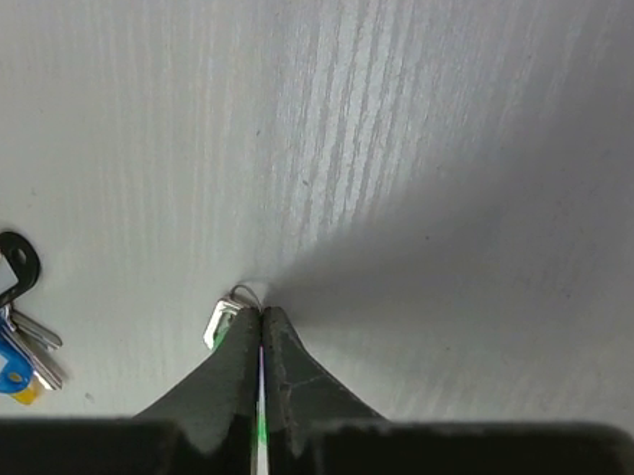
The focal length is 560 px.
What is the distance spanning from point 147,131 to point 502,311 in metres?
0.097

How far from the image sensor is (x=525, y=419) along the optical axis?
0.432ft

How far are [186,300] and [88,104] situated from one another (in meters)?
0.061

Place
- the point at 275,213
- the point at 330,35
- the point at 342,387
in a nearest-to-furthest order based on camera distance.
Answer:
the point at 342,387
the point at 330,35
the point at 275,213

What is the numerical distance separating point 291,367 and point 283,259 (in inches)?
1.84

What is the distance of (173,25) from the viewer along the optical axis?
0.424 ft

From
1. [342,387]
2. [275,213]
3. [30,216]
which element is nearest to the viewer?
[342,387]

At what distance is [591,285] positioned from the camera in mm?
114

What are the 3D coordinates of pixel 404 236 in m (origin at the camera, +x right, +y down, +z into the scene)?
(0.019, 0.000, 0.126)

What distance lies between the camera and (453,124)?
11.3cm

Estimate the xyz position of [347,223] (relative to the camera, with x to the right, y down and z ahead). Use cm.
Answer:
(0.7, -0.3, 13.1)

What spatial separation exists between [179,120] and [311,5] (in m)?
0.045

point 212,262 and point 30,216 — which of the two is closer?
point 212,262

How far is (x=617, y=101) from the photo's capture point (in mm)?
101

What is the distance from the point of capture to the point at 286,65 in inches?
4.81

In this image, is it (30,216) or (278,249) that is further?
(30,216)

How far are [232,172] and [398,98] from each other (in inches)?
1.77

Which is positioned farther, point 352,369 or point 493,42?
point 352,369

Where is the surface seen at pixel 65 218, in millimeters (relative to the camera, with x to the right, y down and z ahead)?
(-79, -6, 170)

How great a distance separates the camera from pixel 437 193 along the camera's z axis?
120mm

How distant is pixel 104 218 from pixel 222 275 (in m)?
0.042

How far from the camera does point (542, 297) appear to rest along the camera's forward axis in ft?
0.391

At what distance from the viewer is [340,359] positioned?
0.147m
